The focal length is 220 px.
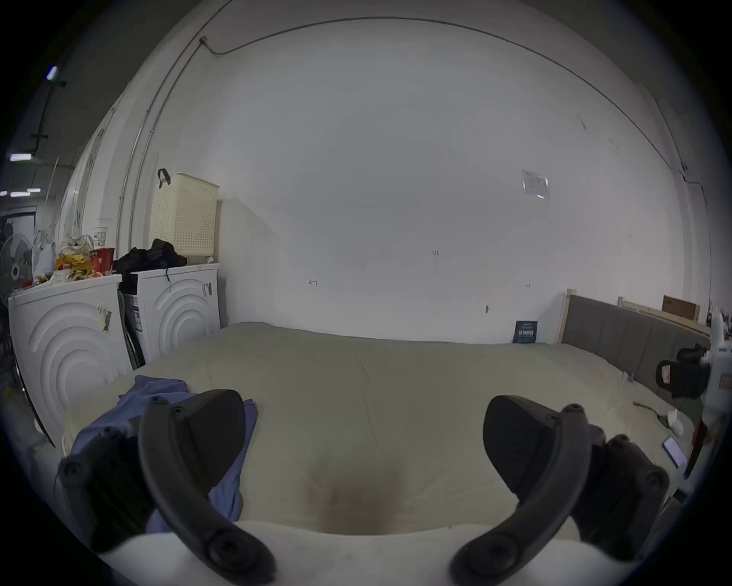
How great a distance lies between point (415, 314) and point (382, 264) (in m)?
0.320

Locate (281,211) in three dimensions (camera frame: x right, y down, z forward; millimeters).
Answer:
(-487, -473, 1124)

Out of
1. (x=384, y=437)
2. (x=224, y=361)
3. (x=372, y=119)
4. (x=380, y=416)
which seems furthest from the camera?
(x=372, y=119)

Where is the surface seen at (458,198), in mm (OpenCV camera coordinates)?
(496, -514, 1022)

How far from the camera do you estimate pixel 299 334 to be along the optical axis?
3.483ft

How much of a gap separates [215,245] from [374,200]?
3.534 feet

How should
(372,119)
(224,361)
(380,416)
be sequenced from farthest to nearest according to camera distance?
(372,119) → (224,361) → (380,416)

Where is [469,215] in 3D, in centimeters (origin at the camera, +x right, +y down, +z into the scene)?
(55.1, -42.2, 103.0)

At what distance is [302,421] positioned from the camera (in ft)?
1.474

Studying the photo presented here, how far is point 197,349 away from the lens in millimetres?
711

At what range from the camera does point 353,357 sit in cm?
85.0

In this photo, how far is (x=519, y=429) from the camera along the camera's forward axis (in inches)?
2.22

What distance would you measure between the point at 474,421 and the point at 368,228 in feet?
3.168

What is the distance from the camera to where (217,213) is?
116.7 cm

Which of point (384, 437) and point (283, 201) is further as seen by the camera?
point (283, 201)

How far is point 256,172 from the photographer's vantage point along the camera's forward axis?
3.623 feet

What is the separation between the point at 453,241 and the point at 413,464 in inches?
39.98

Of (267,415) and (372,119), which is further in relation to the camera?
(372,119)

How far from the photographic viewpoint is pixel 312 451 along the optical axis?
364 mm

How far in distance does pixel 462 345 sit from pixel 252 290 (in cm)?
123.6

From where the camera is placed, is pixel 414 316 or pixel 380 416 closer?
pixel 380 416

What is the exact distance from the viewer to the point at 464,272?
107.7cm

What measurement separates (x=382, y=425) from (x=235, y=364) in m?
0.557
